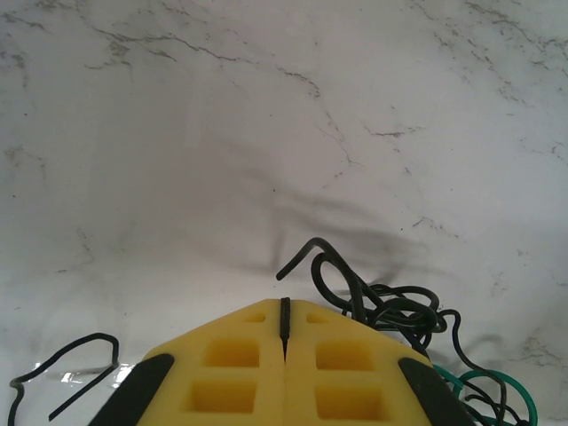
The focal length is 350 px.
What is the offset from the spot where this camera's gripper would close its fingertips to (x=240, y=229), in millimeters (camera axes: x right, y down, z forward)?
(-17, -23, 34)

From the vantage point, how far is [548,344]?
0.173 metres

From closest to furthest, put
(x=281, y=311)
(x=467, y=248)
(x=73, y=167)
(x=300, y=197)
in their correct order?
1. (x=281, y=311)
2. (x=73, y=167)
3. (x=300, y=197)
4. (x=467, y=248)

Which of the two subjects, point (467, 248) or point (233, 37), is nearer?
point (233, 37)

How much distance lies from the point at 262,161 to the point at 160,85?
4.4 cm

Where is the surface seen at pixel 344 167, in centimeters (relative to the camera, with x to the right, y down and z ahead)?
(2.5, -1.8, 13.7)

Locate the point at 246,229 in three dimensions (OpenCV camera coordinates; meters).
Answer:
(-0.014, 0.006, 0.130)

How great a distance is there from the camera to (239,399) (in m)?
0.062

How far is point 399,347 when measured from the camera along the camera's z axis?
0.224ft

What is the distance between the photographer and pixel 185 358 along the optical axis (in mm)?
64

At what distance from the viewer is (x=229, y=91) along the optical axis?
0.124 m

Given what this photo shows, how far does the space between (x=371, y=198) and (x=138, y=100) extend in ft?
0.309

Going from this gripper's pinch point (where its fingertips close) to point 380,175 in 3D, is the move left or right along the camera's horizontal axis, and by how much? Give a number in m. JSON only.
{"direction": "right", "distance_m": 0.039}

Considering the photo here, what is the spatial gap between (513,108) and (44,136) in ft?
0.616

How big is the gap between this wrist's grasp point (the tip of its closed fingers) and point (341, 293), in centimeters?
5.2

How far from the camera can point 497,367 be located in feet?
0.545

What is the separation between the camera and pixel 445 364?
6.22 inches

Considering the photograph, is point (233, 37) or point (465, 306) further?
point (465, 306)

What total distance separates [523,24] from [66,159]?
0.194m

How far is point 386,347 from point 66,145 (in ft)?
0.370

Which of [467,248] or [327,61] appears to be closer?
[327,61]

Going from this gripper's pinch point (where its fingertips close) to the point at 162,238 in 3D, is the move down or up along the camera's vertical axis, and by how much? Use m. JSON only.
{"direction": "up", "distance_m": 0.021}

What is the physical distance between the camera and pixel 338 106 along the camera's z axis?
134 mm

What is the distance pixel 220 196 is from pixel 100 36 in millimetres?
65

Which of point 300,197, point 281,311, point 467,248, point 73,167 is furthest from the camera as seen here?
point 467,248

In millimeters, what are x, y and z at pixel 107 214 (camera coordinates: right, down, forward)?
(-60, 1, 117)

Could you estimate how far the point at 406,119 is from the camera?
0.142 m
